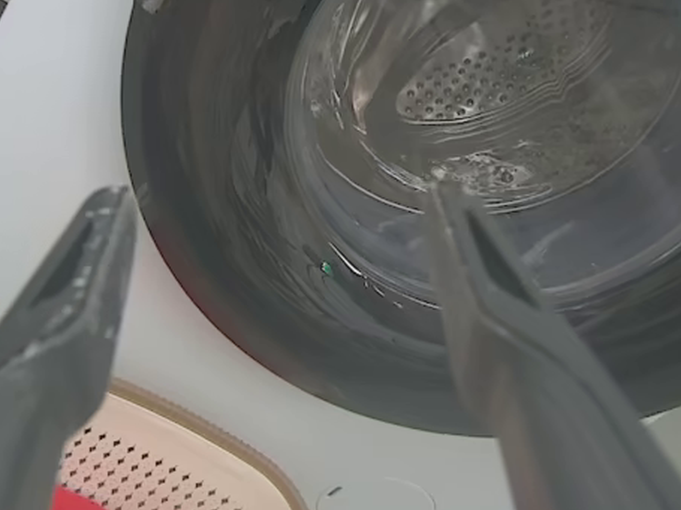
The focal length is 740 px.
- How far is pixel (x=554, y=190) from where the picture was taken? (in inches) Reply in plain English.
- Somewhere near 21.9 inches.
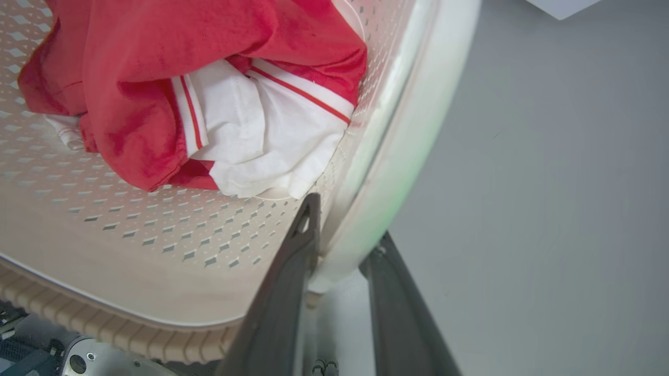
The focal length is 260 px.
- How far is pixel (x=285, y=120) from where the picture was taken? (in inches) Reply in plain English.
- Somewhere near 8.0 inches.
